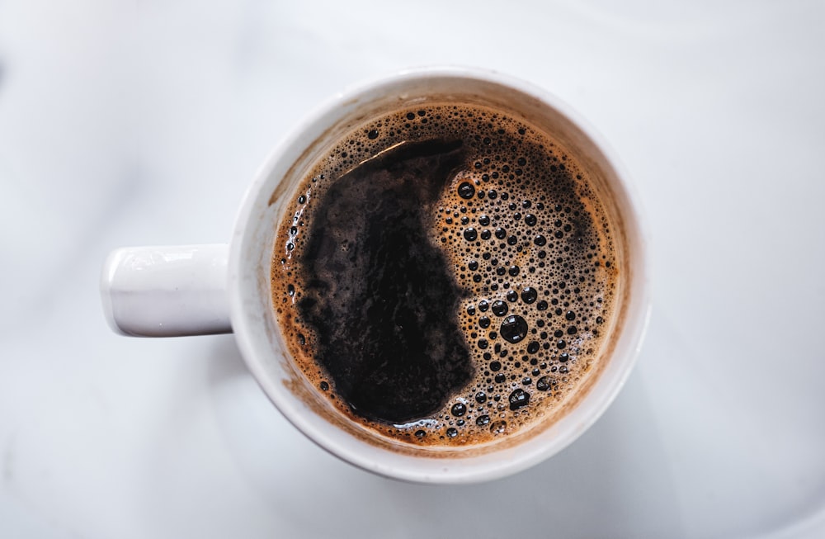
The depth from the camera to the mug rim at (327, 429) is 198 mm.
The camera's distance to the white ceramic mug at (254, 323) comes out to 203 mm.
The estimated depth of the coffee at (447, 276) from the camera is 217 mm.
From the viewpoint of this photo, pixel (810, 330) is 241 mm away.
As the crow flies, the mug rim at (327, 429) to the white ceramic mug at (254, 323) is 27 mm.
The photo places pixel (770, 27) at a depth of 242 mm.
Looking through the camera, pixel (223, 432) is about 244 mm away.
